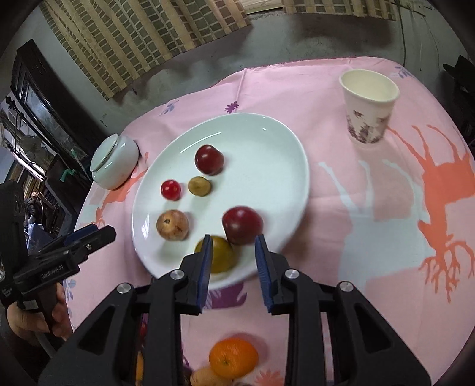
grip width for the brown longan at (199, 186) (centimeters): 3.2
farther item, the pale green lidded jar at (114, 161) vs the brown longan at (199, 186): pale green lidded jar
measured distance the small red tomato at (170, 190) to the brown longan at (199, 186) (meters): 0.046
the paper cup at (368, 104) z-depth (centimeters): 12.8
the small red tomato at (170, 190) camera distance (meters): 0.247
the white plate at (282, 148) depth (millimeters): 218
